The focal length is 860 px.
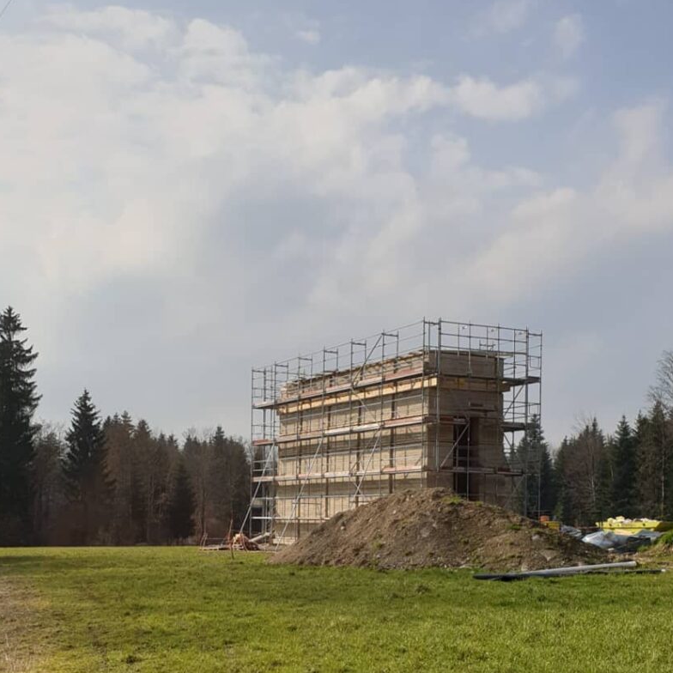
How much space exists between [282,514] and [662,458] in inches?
1140

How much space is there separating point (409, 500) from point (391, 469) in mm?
9864

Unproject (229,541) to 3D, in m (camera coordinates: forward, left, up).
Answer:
(40.17, 5.06, -9.71)

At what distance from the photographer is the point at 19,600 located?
1678cm

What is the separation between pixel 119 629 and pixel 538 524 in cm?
1317

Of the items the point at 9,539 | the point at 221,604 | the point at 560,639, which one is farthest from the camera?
the point at 9,539

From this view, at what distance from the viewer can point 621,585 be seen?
15.3m

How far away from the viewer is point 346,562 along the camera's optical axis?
22135mm

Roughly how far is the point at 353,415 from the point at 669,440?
30.0 meters

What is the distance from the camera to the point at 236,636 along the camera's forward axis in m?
11.2

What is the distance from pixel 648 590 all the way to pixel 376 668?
7533 mm

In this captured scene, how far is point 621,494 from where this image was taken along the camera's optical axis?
60.5 m

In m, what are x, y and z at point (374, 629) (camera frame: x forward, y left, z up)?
(10.96, -0.50, -3.80)

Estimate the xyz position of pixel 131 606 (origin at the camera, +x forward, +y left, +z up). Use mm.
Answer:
(14554, 3533, -4662)

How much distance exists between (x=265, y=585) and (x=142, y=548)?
29.1 meters

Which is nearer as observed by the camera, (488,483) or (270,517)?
(488,483)

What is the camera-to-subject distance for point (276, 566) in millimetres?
23002

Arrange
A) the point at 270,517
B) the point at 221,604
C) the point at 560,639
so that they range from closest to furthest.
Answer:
1. the point at 560,639
2. the point at 221,604
3. the point at 270,517

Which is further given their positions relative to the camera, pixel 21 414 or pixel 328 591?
pixel 21 414

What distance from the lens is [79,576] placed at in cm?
2183

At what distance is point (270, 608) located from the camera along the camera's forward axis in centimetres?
1366

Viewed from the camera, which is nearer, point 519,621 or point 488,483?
point 519,621

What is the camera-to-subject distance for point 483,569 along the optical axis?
62.7 ft
